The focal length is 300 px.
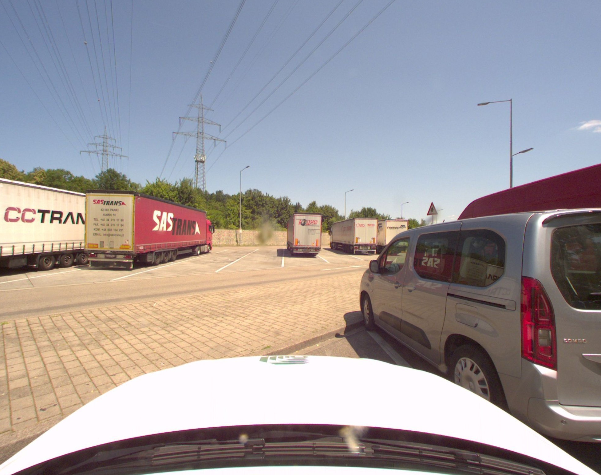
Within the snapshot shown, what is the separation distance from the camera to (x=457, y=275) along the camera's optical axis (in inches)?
131

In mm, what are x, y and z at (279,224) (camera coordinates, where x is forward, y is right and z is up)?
(57746, -4438, 2425)

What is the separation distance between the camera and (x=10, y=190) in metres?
11.7

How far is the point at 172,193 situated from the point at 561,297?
4589 cm

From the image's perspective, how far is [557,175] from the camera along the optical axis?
483 cm

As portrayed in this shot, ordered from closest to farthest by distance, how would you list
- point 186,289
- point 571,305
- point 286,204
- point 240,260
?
point 571,305, point 186,289, point 240,260, point 286,204

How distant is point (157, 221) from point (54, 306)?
37.5ft

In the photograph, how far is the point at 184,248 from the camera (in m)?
23.5

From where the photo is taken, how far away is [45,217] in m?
13.5

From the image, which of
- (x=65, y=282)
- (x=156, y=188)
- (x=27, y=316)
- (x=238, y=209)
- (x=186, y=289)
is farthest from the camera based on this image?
(x=238, y=209)

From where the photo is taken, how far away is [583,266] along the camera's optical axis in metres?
2.18

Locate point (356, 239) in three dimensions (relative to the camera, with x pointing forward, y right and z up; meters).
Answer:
(32.56, 5.76, -0.28)

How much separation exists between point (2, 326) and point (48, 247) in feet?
39.2

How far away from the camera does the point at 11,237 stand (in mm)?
11730

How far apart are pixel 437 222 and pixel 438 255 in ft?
1.53

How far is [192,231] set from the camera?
23663mm

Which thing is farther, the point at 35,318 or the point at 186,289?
the point at 186,289

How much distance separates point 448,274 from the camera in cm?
301

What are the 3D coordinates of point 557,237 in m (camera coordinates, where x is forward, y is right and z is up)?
(2.25, 1.80, 0.00)

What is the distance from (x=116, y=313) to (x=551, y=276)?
6456 mm

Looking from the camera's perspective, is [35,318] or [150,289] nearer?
[35,318]

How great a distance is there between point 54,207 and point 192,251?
11845mm

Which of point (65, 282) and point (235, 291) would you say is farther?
point (65, 282)
